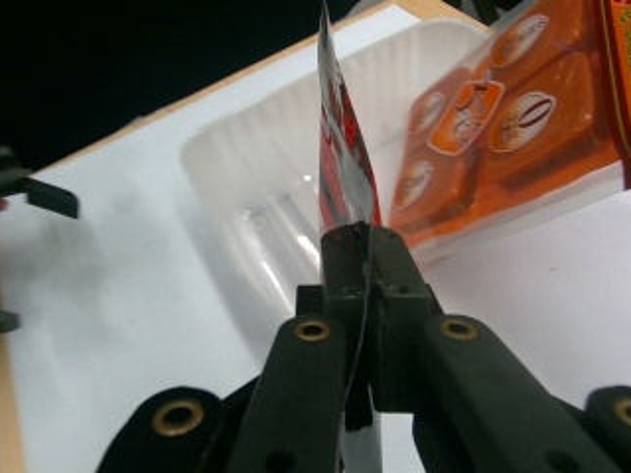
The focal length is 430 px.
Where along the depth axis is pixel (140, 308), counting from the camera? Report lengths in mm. 334
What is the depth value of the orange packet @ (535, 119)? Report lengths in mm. 212
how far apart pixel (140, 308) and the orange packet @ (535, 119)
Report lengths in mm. 297
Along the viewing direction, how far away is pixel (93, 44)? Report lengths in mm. 1104
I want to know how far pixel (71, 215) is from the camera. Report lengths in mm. 337
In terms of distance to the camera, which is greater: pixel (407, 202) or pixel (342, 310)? pixel (407, 202)
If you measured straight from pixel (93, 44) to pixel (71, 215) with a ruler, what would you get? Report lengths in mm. 982
